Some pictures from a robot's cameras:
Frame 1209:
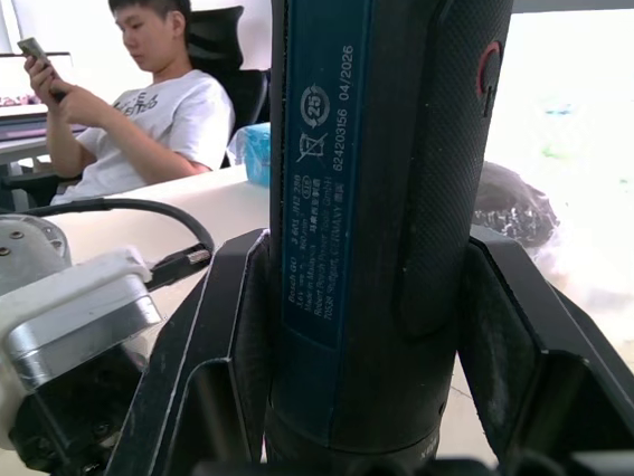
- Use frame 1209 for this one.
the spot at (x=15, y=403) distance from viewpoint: 148 mm
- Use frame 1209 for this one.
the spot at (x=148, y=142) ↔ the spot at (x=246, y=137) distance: 394 mm
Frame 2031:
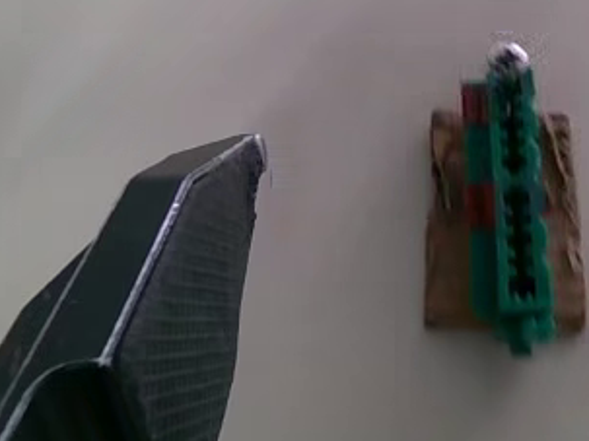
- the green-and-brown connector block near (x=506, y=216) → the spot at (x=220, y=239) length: 47 mm
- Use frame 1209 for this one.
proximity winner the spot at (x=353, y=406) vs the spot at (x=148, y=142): the spot at (x=353, y=406)
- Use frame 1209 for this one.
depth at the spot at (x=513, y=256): 72 mm
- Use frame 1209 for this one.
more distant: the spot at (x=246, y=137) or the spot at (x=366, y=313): the spot at (x=246, y=137)
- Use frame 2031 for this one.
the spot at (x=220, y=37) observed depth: 144 mm
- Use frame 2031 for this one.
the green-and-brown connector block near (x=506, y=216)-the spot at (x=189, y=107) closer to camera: the green-and-brown connector block near (x=506, y=216)
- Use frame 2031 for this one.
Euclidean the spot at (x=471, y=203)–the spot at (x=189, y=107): 54 mm
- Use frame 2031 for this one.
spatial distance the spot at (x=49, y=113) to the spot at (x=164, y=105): 21 mm
